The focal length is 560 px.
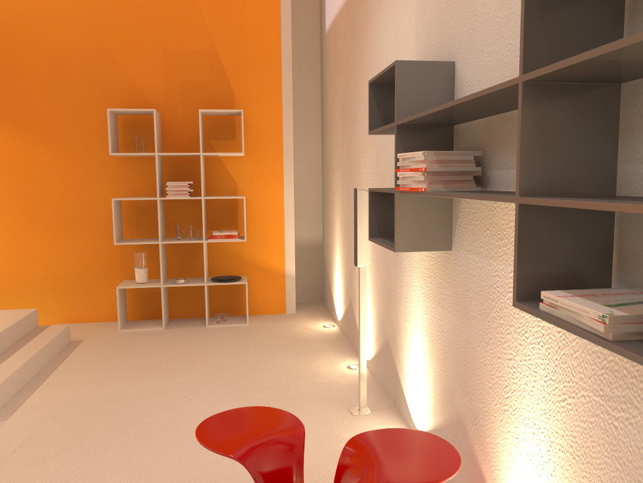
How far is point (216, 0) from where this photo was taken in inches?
208

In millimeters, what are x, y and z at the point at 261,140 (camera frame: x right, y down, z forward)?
(-591, -994, 5493)

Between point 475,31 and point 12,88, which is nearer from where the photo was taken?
point 475,31

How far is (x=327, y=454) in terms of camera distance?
279 centimetres

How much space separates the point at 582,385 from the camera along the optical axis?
59.0 inches

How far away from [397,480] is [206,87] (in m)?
4.47

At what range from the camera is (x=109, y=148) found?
491 centimetres

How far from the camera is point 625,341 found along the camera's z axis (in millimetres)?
1003

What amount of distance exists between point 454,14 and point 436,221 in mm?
855

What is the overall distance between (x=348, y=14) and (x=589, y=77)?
3.48 meters

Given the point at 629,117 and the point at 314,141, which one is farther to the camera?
the point at 314,141

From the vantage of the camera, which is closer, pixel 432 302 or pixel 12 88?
pixel 432 302

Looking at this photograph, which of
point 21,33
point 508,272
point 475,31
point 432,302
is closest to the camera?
point 508,272

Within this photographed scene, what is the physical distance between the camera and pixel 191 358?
14.2 feet

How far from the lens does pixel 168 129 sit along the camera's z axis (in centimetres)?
535

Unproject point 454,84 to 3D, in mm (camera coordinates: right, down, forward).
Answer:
(554, -651, 2312)

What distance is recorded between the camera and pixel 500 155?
193 centimetres

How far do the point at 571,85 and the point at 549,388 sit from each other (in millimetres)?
884

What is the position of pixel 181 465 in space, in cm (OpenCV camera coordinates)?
(-68, 108, 269)

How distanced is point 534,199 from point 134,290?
485 cm

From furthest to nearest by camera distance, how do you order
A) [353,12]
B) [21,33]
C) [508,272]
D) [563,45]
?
[21,33] → [353,12] → [508,272] → [563,45]

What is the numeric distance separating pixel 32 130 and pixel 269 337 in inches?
115

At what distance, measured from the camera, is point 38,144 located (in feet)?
17.0
